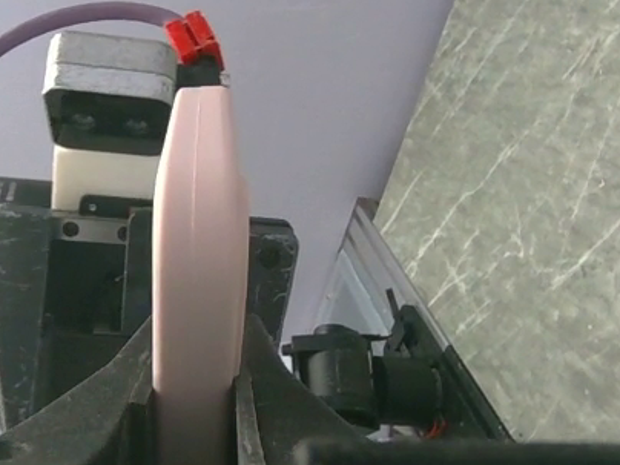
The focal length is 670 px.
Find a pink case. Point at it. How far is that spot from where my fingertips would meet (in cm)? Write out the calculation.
Where the fingertips would meet: pixel (207, 323), depth ≈ 14.9 cm
Pink case: pixel (200, 195), depth ≈ 9.6 cm
Forward = object depth − fingertip depth = 9.6 − 14.9 = -5.3 cm
Right of the fingertips ≈ 0.1 cm
Down from the fingertips ≈ -2.5 cm
Straight-line distance = √(forward² + right² + down²) = √((-5.3)² + 0.1² + (-2.5)²) = 5.9 cm
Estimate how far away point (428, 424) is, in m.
0.603
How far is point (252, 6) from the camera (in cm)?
69.9
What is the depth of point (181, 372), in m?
0.097
